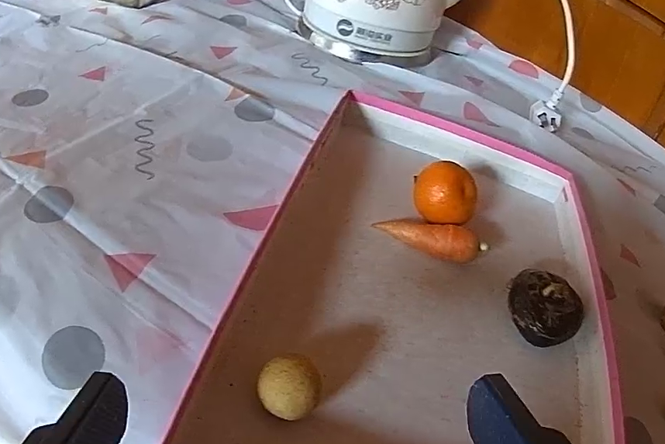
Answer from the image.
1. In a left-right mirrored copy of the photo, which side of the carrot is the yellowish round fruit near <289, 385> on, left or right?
right
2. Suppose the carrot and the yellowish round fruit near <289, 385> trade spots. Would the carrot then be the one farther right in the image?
no
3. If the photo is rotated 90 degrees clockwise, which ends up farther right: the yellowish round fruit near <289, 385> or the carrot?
the carrot
